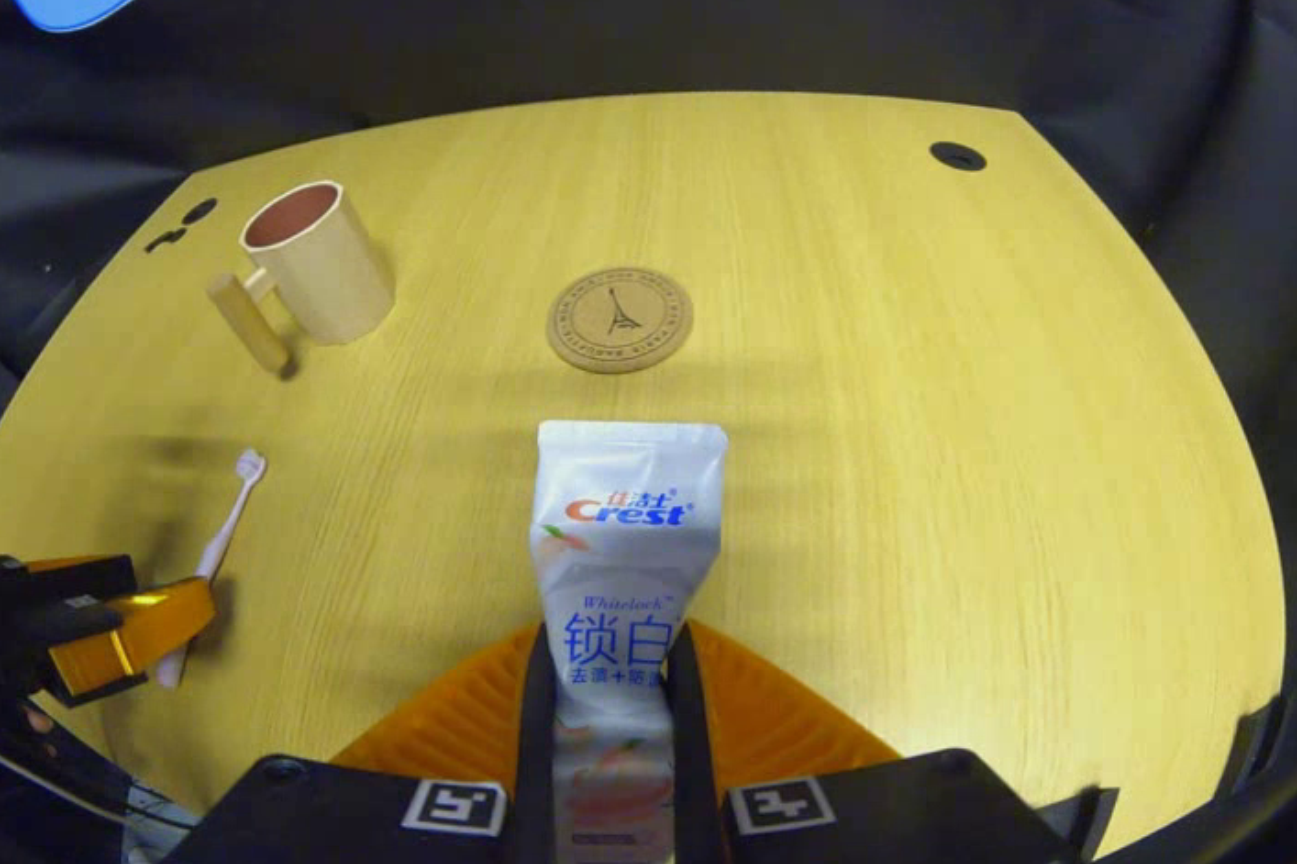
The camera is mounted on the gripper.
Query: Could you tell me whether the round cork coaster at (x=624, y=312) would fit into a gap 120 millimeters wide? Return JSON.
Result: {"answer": true}
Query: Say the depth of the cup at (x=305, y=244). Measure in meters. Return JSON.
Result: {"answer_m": 0.333}
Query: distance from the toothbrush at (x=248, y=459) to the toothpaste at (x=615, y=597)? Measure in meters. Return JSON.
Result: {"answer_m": 0.319}
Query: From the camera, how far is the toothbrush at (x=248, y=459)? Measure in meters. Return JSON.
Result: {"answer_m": 0.333}
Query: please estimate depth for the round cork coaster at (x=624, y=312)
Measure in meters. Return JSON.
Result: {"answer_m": 0.379}
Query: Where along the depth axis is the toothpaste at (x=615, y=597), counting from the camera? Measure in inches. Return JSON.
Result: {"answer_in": 4.7}
